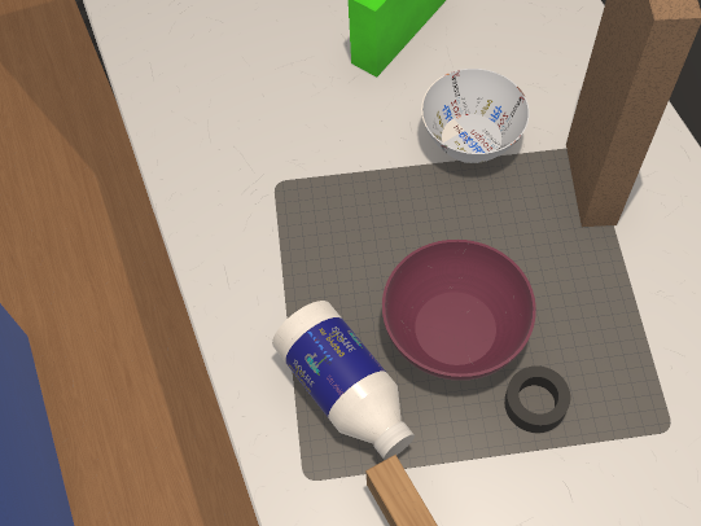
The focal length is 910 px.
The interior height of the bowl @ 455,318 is 4.2 centimetres.
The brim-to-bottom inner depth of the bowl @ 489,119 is 4.0 centimetres.
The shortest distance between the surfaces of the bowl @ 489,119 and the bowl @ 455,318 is 8.6 centimetres.
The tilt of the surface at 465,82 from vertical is 22 degrees.
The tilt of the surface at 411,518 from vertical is 90 degrees.
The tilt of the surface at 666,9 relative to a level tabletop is 0 degrees.
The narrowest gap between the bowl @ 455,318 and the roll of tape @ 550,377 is 1.2 centimetres.
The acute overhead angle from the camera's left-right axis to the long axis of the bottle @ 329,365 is 54 degrees.
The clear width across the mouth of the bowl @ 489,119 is 9.5 centimetres.
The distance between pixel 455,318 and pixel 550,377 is 9.7 centimetres.
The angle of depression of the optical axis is 60 degrees.
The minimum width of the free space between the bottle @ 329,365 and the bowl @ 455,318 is 1.8 centimetres.
